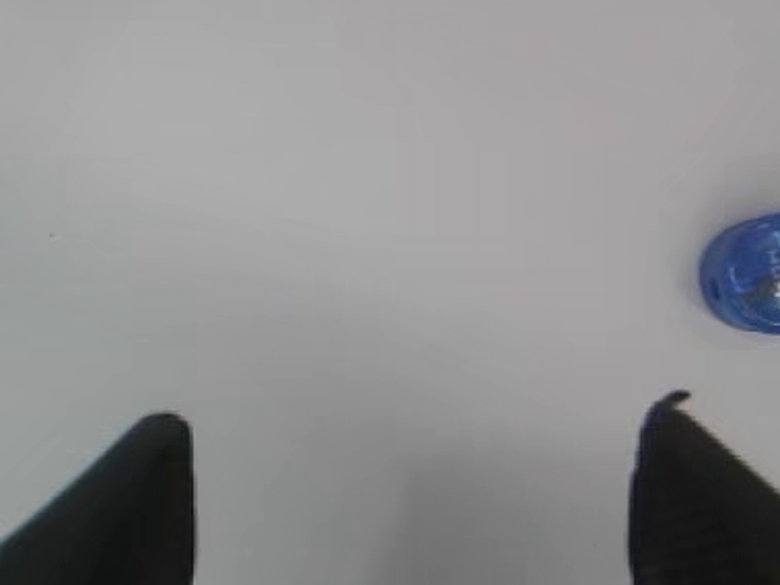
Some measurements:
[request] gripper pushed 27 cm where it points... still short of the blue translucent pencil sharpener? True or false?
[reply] False
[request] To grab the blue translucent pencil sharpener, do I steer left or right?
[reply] Right
